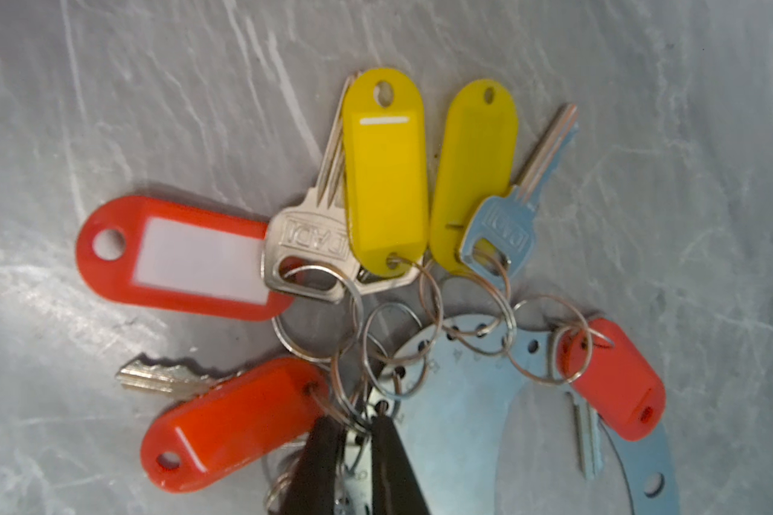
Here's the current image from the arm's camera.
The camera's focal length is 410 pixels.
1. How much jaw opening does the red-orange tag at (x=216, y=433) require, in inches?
0.8 in.
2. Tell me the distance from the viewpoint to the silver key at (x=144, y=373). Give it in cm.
10.0 cm.
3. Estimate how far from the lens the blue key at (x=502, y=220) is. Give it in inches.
4.4 in.
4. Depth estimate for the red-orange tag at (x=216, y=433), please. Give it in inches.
3.9 in.
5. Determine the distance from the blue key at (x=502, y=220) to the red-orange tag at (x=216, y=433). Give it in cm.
8.9 cm.
